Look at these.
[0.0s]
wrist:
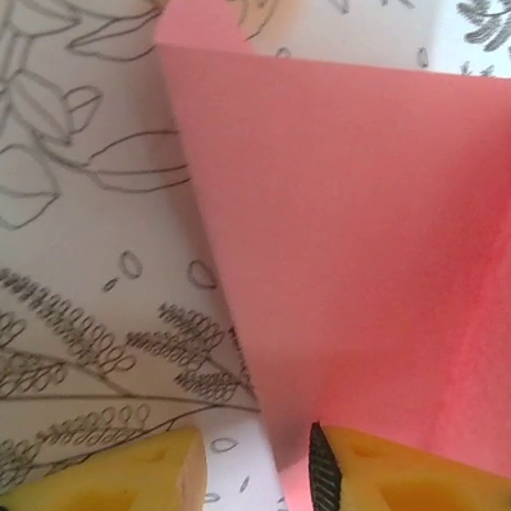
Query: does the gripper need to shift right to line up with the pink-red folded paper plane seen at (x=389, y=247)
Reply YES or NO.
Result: YES
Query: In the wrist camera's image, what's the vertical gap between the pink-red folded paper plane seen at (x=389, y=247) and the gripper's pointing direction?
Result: up: 0.031m
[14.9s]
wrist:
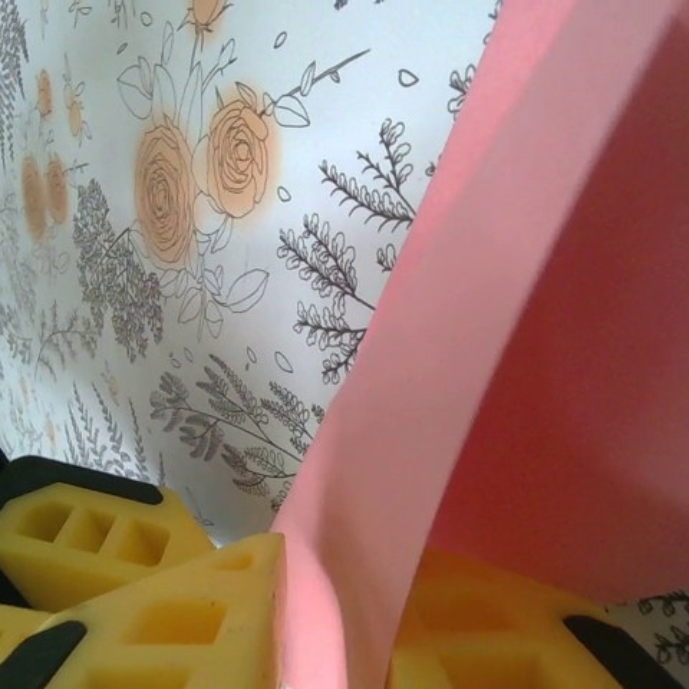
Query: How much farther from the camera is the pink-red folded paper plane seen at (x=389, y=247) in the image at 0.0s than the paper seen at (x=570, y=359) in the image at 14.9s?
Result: 0.033m
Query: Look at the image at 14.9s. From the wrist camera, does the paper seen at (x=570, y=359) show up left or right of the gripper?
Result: right
